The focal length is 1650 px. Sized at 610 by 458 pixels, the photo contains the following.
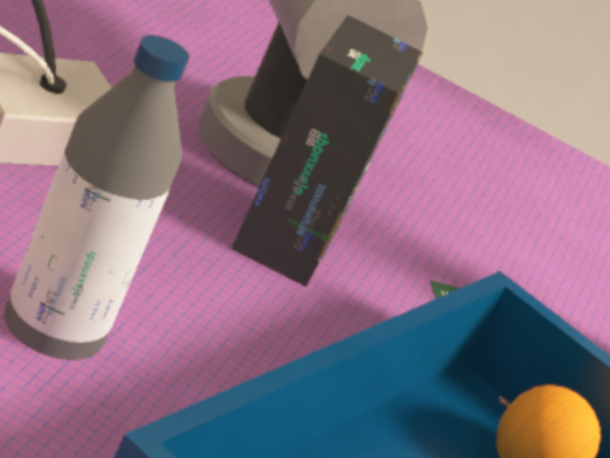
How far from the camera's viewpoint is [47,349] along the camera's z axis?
3.358 ft

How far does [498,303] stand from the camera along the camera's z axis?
1176mm

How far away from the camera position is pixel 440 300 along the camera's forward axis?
1117 mm

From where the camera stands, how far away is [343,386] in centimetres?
104.0

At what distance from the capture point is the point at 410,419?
3.671 feet

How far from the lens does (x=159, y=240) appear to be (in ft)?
3.89

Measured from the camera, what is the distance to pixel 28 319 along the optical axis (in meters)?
1.02

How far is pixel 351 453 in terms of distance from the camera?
1.06 m
